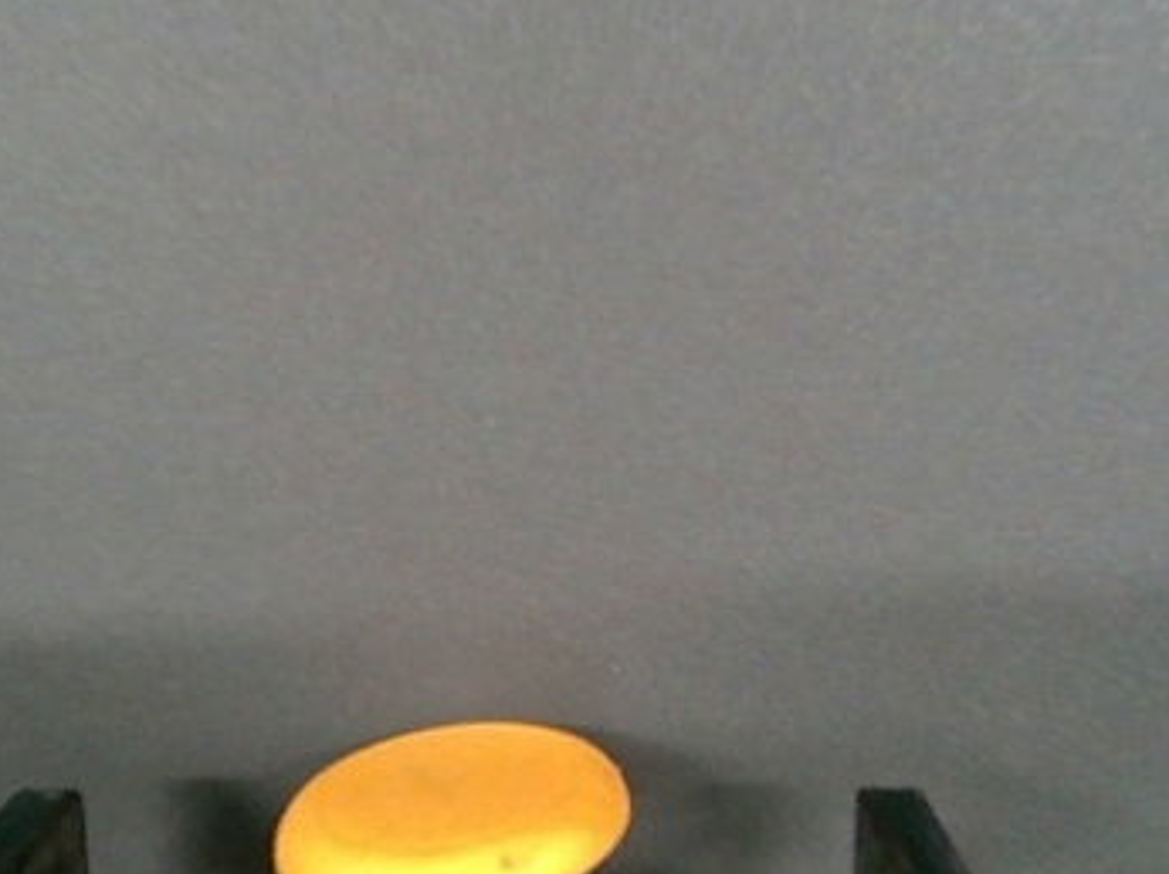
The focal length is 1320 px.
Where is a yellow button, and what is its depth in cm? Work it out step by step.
Location: (442, 828)
Opposite edges: (279, 826), (625, 826)
Apparent size = 625 - 279 = 346 px
Actual size ~ 3.9 cm
Distance = focal length * actual size / apparent size = 1320 * 3.9 / 346 = 14.9 cm
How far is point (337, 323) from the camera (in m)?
0.163
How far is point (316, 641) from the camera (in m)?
0.166
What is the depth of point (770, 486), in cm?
16.4
